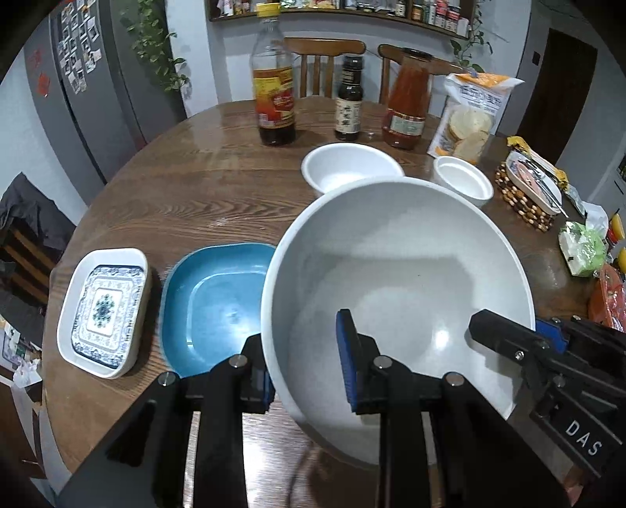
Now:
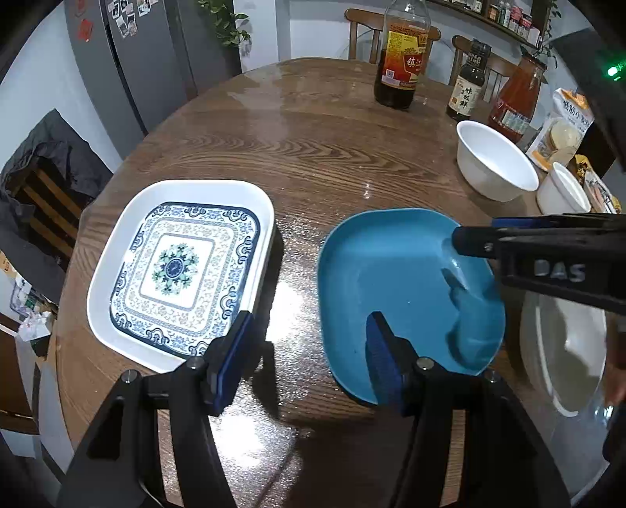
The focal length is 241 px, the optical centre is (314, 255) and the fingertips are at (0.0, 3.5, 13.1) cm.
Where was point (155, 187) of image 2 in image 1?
[90, 256]
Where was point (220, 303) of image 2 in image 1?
[124, 331]
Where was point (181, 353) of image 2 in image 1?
[107, 363]
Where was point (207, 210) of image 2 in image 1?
[120, 269]
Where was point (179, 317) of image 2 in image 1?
[105, 341]
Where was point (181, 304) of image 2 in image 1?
[106, 333]
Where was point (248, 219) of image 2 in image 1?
[140, 274]
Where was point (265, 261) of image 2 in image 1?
[144, 302]
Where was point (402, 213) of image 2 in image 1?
[235, 247]
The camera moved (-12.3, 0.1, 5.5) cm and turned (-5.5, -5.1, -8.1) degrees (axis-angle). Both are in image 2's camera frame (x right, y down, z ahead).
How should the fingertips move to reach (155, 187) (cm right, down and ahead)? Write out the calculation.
Match in image 1: (90, 256)
Lens distortion: too large to triangulate
Depth by eye: about 17.7 cm
Right of the camera: about -14.4 cm
Down from the camera: about -6.2 cm
From the fingertips = (right, down, depth) - fingertips = (-14.4, -6.2, 17.7) - (0.0, 3.5, 13.1) = (-14.4, -9.7, 4.6) cm
Between the fingers? no
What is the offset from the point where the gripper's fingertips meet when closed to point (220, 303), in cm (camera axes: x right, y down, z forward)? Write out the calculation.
Match in image 1: (124, 331)
Lens distortion: too large to triangulate
Depth by eye: about 14.8 cm
Right of the camera: about -6.2 cm
Down from the camera: about 3.2 cm
From the fingertips = (right, down, depth) - fingertips = (-6.2, 3.2, 14.8) - (0.0, 3.5, 13.1) = (-6.2, -0.3, 1.7) cm
Between the fingers? no
